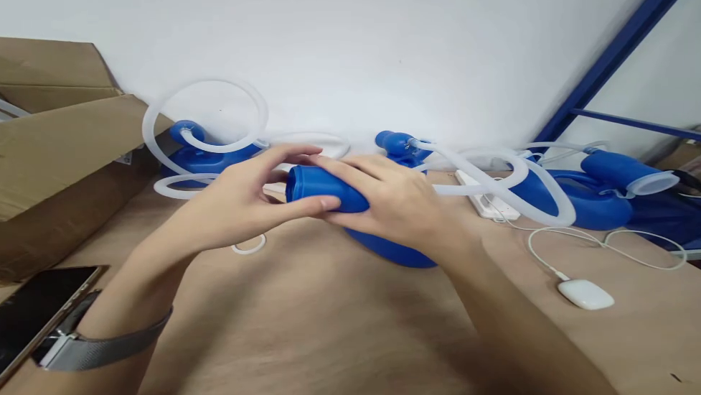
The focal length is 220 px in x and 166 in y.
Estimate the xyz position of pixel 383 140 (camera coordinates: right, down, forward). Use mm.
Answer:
(77, -178, 504)

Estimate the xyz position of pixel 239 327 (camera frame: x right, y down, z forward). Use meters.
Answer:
(-0.140, 0.213, 0.305)

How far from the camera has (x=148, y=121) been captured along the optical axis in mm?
360

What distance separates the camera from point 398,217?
19.4 cm

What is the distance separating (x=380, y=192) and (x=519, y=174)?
249 mm

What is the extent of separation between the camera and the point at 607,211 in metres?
0.503

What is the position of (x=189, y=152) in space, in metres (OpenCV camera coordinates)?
(-0.378, -0.139, 0.485)

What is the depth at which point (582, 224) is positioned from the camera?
0.534 m

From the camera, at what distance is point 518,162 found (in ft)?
1.116

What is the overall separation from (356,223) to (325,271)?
0.671 ft

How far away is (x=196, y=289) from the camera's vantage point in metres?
0.335

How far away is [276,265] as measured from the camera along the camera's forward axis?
0.378 metres

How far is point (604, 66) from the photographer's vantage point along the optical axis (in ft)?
1.660

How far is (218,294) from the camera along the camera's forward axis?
1.084 feet

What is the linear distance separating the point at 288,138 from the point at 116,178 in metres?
0.380
